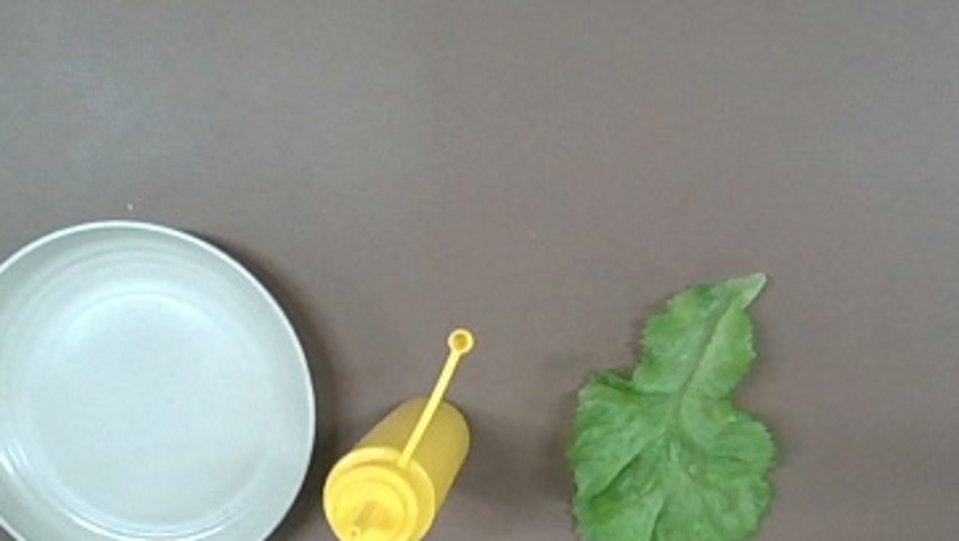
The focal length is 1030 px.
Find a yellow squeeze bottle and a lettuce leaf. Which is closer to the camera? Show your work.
Yellow squeeze bottle: at (385, 491), depth ≈ 41.8 cm
Lettuce leaf: at (671, 465), depth ≈ 55.8 cm
Compare the depths: 41.8 < 55.8
Closer: yellow squeeze bottle
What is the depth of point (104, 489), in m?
0.570
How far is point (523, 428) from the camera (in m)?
0.570
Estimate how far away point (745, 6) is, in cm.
53.5
